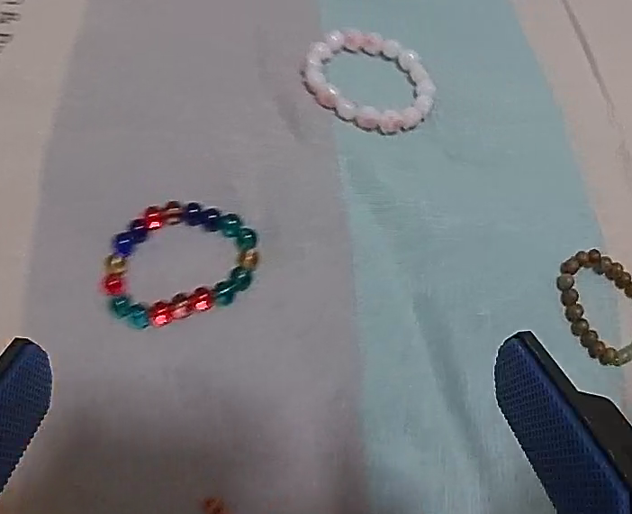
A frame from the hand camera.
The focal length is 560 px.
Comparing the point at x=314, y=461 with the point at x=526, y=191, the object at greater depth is the point at x=526, y=191.
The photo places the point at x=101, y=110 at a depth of twenty-six centimetres.
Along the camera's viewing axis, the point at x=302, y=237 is twenty-five centimetres out.
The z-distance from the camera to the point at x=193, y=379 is twenty-two centimetres.
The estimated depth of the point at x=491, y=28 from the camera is thirty-three centimetres.
